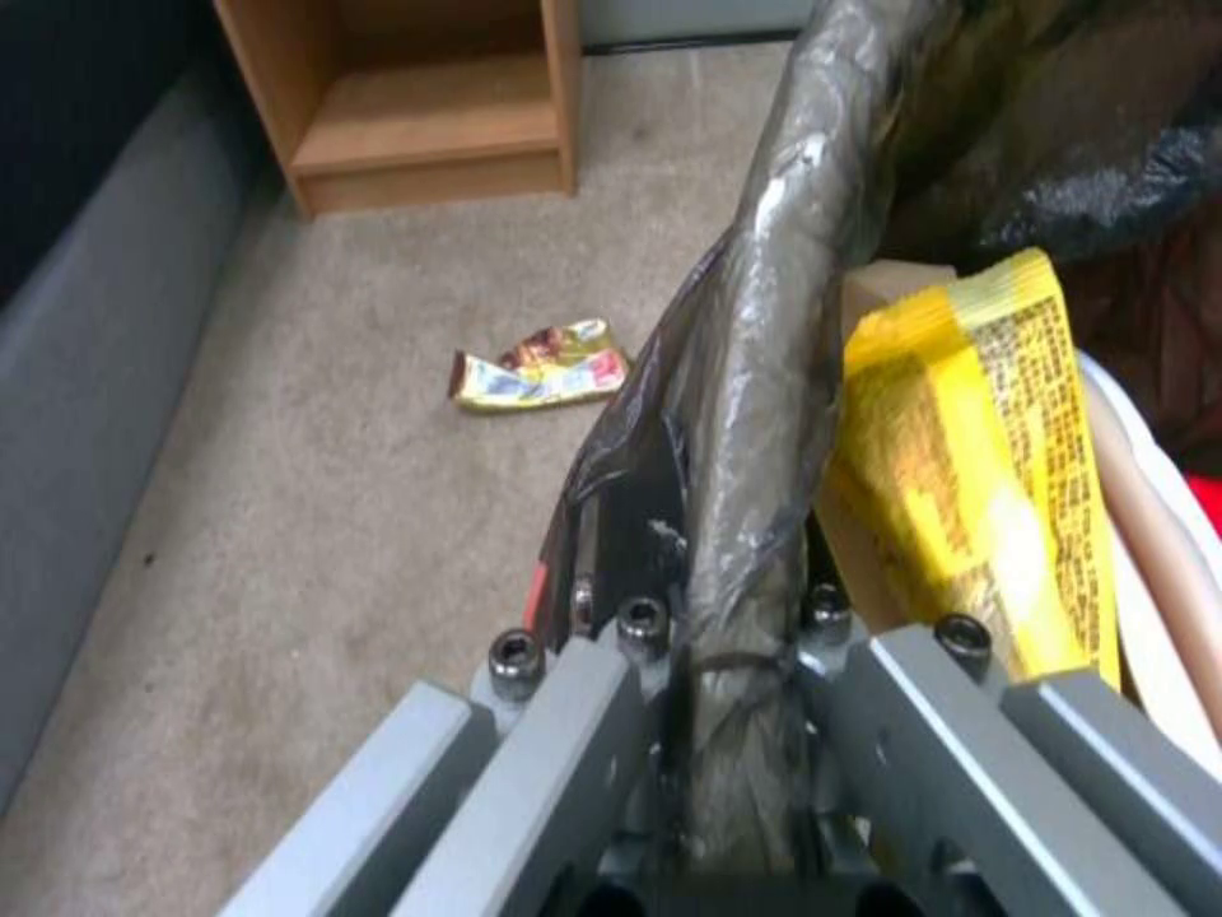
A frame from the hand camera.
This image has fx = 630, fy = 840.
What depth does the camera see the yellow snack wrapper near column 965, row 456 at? approx. 15.2 cm
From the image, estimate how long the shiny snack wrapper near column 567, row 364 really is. approx. 18.8 cm
